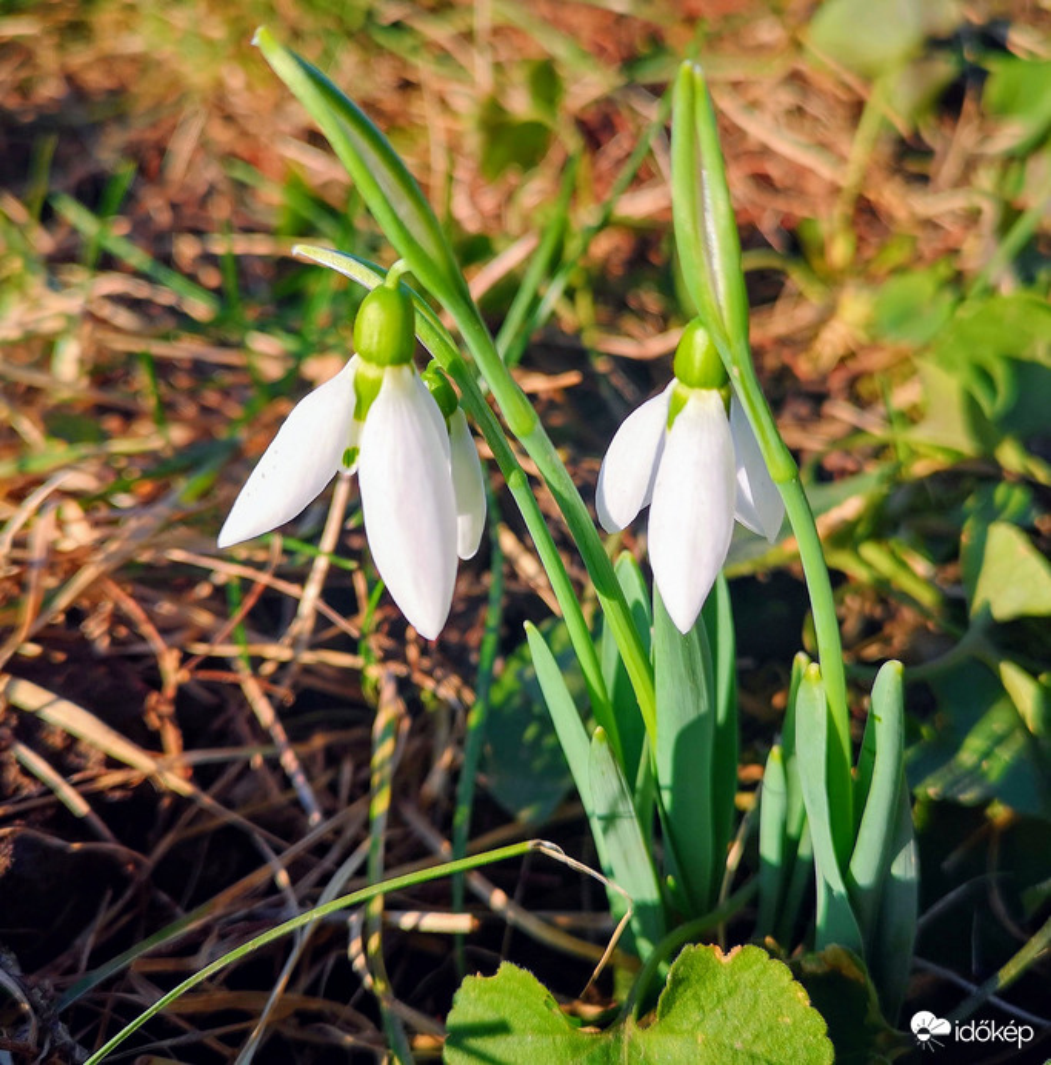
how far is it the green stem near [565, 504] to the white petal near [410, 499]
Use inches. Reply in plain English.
It comes to 0.8 inches.
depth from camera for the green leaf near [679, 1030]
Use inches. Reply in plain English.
Roughly 6.1 inches.
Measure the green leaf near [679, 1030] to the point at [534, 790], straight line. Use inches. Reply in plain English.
~1.9 inches
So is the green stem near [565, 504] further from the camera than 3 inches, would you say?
yes
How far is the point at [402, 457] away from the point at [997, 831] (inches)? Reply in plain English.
Approximately 3.6 inches.
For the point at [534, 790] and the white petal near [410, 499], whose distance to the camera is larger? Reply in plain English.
The point at [534, 790], I'd say.
